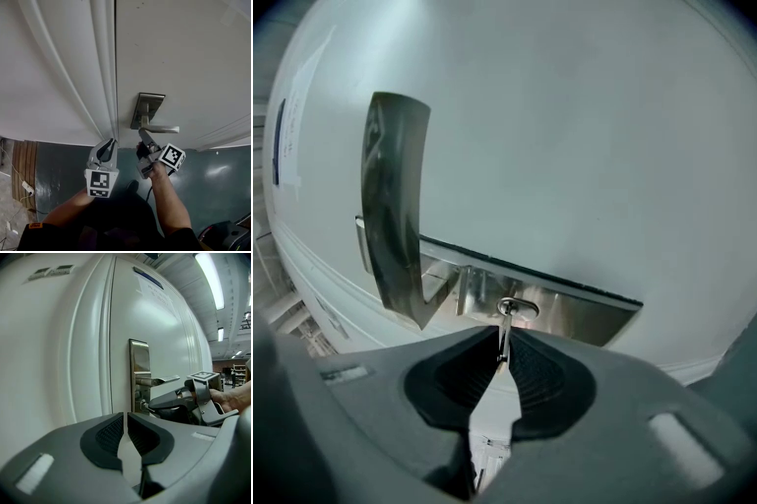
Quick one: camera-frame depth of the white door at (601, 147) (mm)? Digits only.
68
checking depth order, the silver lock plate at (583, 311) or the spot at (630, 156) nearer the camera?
spot at (630, 156)
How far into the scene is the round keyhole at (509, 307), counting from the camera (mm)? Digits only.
125
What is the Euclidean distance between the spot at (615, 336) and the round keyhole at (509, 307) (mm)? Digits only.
132
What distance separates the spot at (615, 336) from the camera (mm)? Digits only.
133
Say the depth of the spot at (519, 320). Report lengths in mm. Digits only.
136
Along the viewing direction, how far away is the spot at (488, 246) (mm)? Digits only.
106
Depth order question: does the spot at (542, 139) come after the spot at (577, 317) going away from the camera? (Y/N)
N
